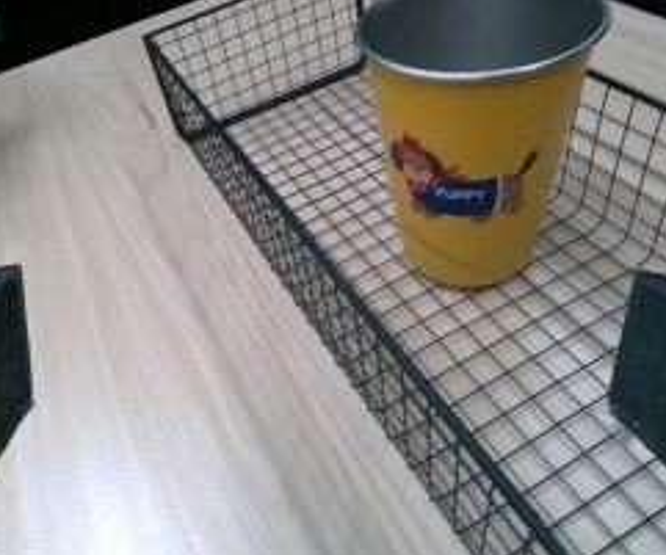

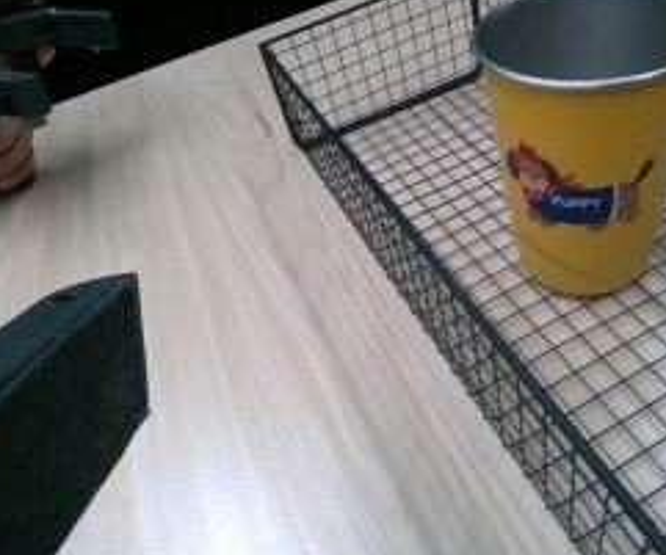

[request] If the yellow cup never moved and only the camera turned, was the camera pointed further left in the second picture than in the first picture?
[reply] yes
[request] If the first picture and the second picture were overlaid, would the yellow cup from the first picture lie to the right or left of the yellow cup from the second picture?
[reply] left
